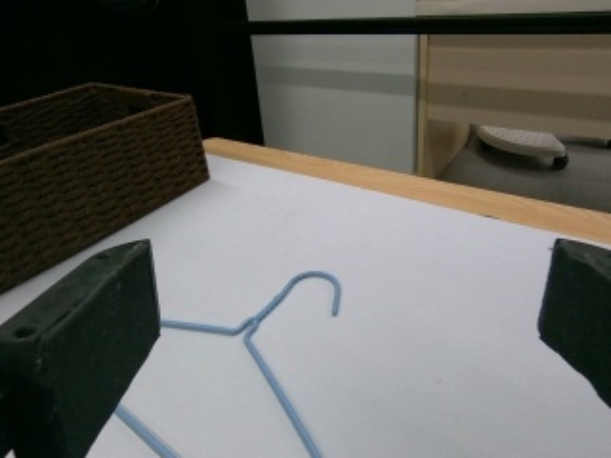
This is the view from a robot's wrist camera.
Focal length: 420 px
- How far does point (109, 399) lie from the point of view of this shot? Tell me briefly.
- The camera is 0.074 m from point (109, 399).
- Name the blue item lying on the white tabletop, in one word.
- Hanger
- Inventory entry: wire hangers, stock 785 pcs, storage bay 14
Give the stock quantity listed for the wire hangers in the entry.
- 785 pcs
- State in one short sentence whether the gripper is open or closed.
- The gripper is open.
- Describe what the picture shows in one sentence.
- A blue wire hanger lies on a white table with a wood-coloured edge, near a dark brown woven basket, with two black gripper fingers at the sides of the view.
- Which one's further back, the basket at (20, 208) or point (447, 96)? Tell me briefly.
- Point (447, 96) lies farther out.
